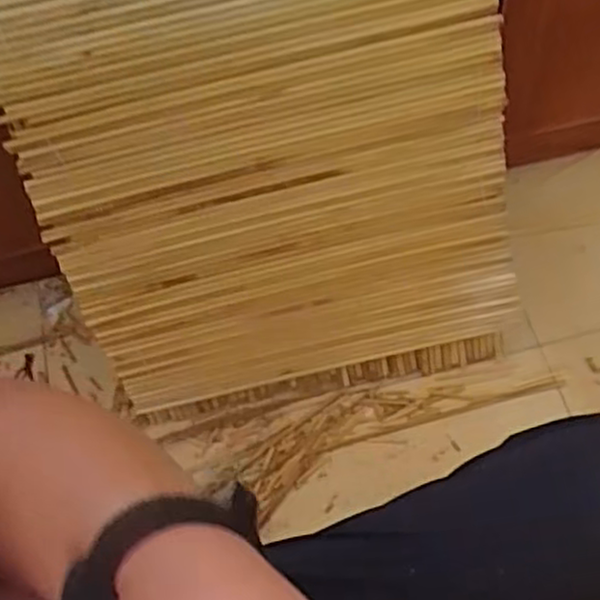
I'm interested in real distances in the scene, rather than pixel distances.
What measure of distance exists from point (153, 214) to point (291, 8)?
219mm

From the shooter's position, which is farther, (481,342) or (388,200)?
(481,342)

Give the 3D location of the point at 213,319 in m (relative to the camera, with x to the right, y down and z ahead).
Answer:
(-0.087, 0.021, 0.788)

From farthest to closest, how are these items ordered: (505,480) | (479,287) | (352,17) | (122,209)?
(479,287) > (122,209) > (352,17) > (505,480)

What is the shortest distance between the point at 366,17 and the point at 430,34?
0.06m

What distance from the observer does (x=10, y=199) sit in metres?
0.79

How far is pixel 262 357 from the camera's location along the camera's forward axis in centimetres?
82.0

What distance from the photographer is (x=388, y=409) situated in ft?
2.74

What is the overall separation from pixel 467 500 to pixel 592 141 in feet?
2.11

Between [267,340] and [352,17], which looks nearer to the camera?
[352,17]

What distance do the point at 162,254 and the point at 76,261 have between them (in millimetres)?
78

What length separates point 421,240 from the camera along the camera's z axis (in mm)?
756

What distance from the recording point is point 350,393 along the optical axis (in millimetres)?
846

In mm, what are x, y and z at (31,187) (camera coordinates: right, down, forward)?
(-230, -95, 688)

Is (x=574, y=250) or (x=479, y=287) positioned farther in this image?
(x=574, y=250)

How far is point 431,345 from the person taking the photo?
82.1cm

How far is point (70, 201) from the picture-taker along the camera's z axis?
2.293 feet

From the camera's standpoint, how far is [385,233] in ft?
2.46

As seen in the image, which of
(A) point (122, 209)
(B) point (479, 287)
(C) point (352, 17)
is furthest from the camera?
(B) point (479, 287)

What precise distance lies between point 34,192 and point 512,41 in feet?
1.59

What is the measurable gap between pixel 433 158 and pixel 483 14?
5.15 inches

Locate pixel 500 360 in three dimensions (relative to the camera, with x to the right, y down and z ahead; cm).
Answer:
(22.9, 6.9, 84.4)

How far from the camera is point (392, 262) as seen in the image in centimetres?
76.6
